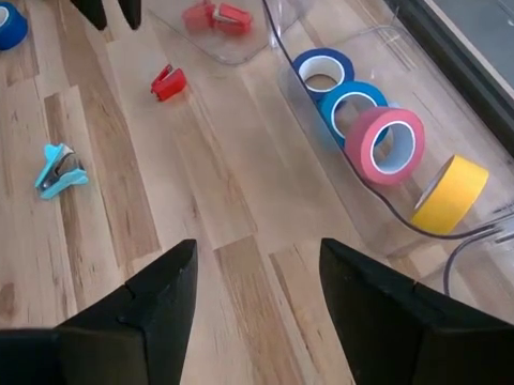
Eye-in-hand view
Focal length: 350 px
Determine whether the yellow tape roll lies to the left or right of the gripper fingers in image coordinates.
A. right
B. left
A
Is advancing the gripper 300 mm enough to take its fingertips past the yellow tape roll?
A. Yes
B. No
A
